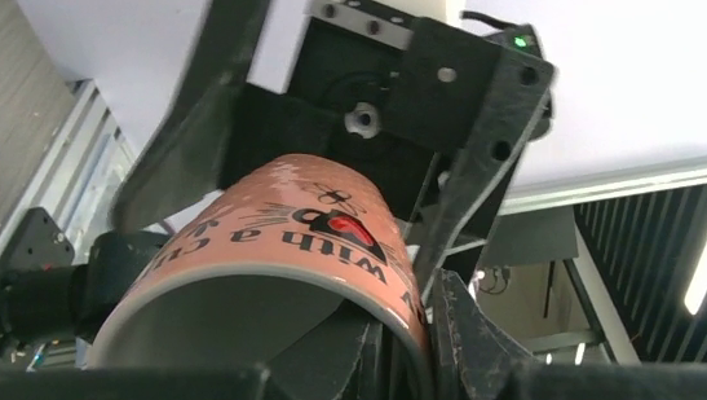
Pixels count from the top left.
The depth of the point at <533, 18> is 0.659 m.
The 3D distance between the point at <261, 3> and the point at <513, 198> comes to 0.686 m.
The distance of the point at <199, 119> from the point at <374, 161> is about 0.081 m.
